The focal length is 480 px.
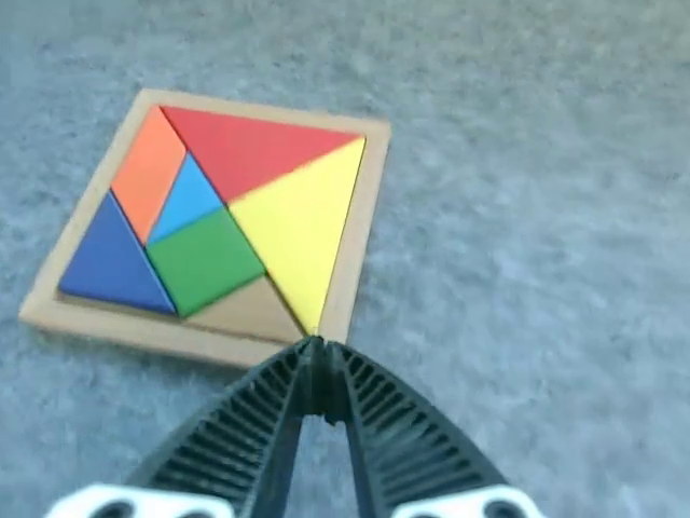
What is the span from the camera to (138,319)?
0.186 m

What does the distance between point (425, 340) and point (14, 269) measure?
169 mm

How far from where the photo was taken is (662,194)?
0.736ft

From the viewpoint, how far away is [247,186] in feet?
0.700

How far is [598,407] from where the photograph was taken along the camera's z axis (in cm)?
17.8

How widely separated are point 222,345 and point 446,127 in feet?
0.485

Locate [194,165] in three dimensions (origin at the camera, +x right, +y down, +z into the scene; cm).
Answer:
(-7.3, -4.2, 21.8)

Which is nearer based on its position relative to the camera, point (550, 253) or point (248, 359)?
point (248, 359)

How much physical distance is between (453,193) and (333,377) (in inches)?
5.13

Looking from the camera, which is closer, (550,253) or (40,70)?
(550,253)

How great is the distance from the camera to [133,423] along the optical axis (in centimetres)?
17.3

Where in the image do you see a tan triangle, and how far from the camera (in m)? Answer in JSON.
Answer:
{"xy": [250, 311], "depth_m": 0.189}

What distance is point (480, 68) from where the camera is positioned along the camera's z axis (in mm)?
262

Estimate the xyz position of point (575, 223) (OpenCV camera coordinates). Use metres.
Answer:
(0.096, -0.016, 0.216)

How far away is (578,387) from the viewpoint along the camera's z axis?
0.595 ft

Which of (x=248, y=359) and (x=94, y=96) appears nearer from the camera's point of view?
(x=248, y=359)

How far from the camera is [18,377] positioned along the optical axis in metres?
0.179

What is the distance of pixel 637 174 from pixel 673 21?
0.416 feet
